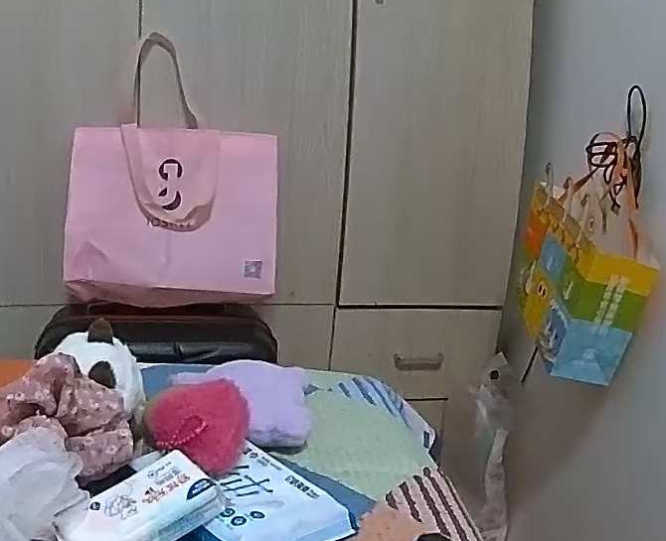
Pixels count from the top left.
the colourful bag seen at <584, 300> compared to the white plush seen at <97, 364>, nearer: white plush
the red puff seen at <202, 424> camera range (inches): 16.0
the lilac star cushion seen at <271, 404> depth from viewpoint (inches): 19.2
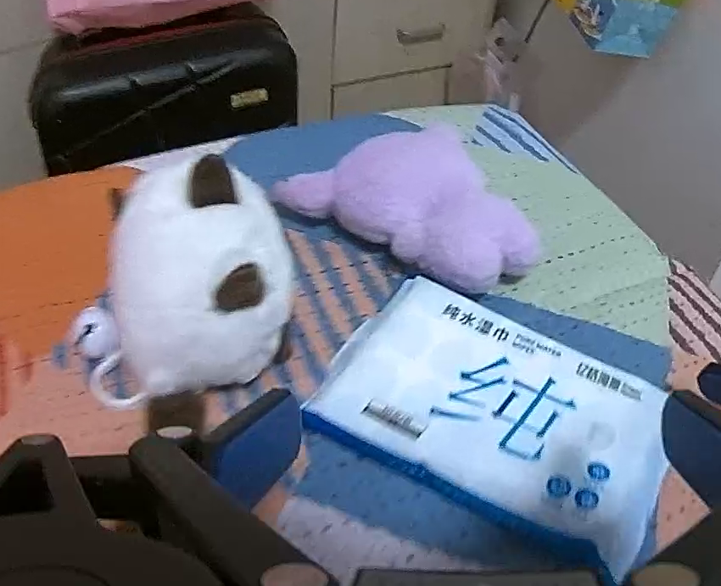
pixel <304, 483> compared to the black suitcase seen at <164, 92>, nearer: pixel <304, 483>
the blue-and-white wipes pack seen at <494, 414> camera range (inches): 8.4
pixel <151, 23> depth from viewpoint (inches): 29.1
